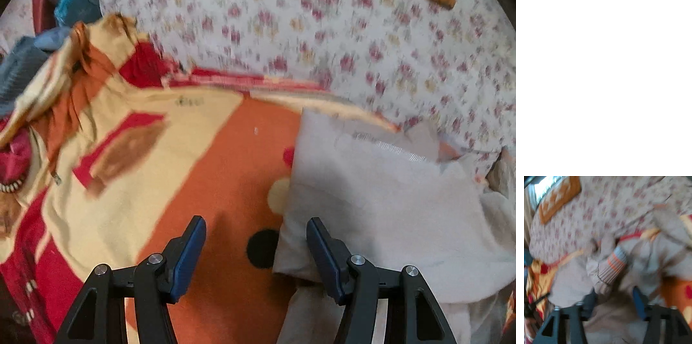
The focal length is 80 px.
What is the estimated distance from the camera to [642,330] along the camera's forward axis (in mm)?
80

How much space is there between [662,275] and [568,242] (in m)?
0.443

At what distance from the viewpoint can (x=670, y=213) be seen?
0.170 m

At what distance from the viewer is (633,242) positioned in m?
0.198

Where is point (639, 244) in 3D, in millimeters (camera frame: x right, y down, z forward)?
(81, -42, 190)

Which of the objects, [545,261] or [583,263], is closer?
[583,263]

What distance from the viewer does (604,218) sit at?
0.306 metres

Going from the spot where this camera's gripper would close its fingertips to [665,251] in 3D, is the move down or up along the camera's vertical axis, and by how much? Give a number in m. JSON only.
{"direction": "up", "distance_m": 0.072}

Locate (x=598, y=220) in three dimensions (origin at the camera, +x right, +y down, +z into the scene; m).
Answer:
(-0.043, -0.170, 0.317)

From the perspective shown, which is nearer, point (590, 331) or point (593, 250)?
point (590, 331)

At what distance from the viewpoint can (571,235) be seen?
38.2cm

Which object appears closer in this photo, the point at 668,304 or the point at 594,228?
the point at 668,304

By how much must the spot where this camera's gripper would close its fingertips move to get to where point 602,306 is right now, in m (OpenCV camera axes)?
(-0.022, 0.043, 0.014)

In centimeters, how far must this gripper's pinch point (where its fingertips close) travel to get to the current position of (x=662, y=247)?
14.7

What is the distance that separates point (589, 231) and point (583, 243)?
0.221ft

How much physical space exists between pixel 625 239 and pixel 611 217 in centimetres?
11.6

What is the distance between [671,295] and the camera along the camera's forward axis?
10.3 centimetres

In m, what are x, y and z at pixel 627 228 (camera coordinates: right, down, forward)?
(0.077, -0.130, 0.295)

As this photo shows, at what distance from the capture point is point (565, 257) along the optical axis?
0.438 meters

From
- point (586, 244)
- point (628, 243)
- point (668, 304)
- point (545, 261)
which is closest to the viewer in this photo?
point (668, 304)

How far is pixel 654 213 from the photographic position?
0.732 feet

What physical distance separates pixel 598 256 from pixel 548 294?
0.272 meters

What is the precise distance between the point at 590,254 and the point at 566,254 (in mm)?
228

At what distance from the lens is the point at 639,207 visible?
25.0 cm

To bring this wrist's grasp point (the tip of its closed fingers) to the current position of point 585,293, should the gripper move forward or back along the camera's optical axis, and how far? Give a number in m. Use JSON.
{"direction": "forward", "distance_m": 0.062}

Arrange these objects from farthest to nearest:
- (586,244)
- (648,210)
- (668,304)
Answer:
(586,244) > (648,210) > (668,304)

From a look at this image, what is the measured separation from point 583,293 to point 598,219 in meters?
0.294
